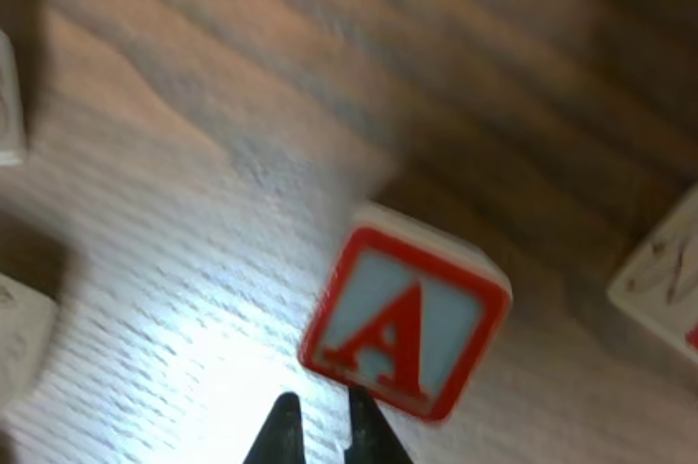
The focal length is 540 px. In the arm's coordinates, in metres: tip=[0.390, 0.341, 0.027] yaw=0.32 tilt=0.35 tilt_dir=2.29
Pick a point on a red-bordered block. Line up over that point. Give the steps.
Red-bordered block: at (399, 320)
Going straight down, the gripper lands at: (326, 375)
Gap right in the picture: about 0.016 m
Gap up in the picture: about 0.022 m
Picture right, in the arm's axes = (cos(yaw), sin(yaw)) = (cos(0.32), sin(0.32)) = (0.949, 0.315)
Picture up, in the arm's axes = (-sin(yaw), cos(yaw)) = (-0.315, 0.949)
Move = gap right * picture right + gap up * picture up = 0.016 * (0.949, 0.315) + 0.022 * (-0.315, 0.949) = (0.008, 0.026) m
Goal = tip + move = (0.390, 0.341) + (0.008, 0.026) = (0.398, 0.367) m
Distance to move = sqrt(0.008^2 + 0.026^2) = 0.027 m
Lined up already (within 0.02 m)? 0.027 >= 0.02, so no
